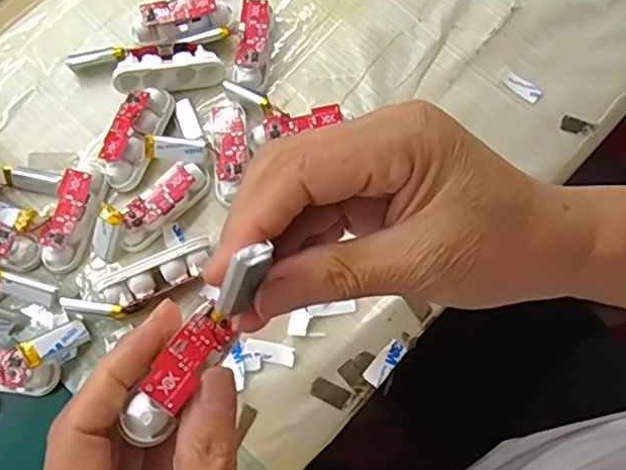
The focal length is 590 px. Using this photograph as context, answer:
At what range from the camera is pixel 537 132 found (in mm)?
348

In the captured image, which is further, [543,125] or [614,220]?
[543,125]

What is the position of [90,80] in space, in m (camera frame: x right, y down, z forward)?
(-0.135, -0.094, 0.350)

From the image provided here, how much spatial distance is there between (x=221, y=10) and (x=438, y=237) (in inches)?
9.01

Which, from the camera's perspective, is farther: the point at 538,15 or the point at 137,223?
the point at 538,15

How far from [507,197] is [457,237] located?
2.2 cm

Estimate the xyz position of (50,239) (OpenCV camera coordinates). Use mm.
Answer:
(-139, 2, 305)

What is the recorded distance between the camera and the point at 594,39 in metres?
0.370

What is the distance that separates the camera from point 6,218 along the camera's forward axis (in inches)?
12.19

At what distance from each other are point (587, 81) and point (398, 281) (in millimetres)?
239

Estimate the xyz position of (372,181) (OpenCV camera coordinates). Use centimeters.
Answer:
(1.9, -1.7, 19.2)

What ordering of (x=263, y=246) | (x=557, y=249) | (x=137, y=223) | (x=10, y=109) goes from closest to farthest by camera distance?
(x=263, y=246), (x=557, y=249), (x=137, y=223), (x=10, y=109)

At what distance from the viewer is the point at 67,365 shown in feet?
1.011

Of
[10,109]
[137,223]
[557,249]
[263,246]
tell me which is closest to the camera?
[263,246]

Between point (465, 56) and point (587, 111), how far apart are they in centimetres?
7.8

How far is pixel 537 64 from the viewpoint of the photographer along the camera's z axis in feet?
1.187

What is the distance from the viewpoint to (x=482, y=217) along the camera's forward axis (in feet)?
0.638

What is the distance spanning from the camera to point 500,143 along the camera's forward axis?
34.5 centimetres

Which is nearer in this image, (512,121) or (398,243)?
(398,243)

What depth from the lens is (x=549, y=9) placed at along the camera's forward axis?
37.2cm

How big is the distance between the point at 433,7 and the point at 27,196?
27.0 centimetres

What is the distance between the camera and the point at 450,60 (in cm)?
36.1

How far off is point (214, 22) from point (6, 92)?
0.131m
